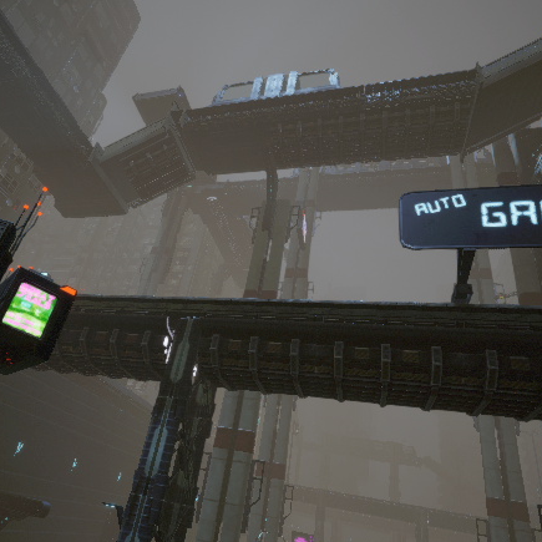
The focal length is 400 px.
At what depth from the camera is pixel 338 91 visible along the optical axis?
2612 centimetres

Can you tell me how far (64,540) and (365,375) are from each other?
82.7 ft

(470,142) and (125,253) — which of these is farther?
(125,253)

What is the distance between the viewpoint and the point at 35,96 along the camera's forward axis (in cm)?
2425

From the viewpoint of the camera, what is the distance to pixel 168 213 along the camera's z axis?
47823 mm

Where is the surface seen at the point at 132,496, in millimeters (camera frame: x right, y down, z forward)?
(-4185, 6797, 11219)

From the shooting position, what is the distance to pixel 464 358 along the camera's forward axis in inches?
452

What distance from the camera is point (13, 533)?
2033cm

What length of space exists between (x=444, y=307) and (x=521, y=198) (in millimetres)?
3360

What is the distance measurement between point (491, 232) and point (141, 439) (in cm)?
3248

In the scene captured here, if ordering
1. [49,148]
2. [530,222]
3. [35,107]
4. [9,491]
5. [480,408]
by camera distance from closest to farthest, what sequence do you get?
[530,222] → [480,408] → [9,491] → [35,107] → [49,148]

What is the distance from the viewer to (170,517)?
12.9 meters

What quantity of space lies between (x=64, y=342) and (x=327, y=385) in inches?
396

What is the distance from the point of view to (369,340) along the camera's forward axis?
12299mm

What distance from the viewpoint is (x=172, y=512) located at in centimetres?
1301

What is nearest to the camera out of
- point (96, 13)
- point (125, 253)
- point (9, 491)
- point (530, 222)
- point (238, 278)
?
point (530, 222)

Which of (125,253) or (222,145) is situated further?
(125,253)

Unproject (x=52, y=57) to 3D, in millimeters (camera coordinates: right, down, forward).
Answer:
(-21806, -21056, 39064)

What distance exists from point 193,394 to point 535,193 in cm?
1276

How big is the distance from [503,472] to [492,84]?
24107 mm

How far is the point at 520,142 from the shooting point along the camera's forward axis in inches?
1099

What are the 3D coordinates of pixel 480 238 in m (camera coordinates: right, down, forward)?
(5.24, -0.78, 10.79)

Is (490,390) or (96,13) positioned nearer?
(490,390)
